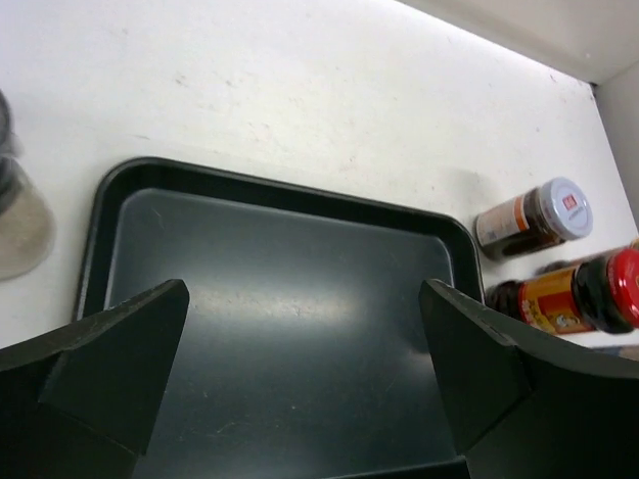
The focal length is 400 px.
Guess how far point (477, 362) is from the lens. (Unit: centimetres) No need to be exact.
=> The distance between the lens and point (477, 362) is 10cm.
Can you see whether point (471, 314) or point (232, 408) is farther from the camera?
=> Depth comparison of point (471, 314) and point (232, 408): the farther is point (232, 408).
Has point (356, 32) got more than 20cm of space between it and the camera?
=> yes
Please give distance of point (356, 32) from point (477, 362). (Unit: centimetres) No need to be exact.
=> The real-world distance between point (356, 32) and point (477, 362) is approximately 45cm.
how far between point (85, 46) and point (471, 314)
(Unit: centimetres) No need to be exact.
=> The direct distance between point (85, 46) and point (471, 314) works out to 35cm.
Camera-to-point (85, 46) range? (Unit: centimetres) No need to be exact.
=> The z-distance from the camera to point (85, 46) is 31cm.
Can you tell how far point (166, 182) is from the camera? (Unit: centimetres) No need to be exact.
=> In this image, the depth of point (166, 182) is roughly 30cm.
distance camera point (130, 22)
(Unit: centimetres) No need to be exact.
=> The z-distance from the camera to point (130, 22) is 34cm.
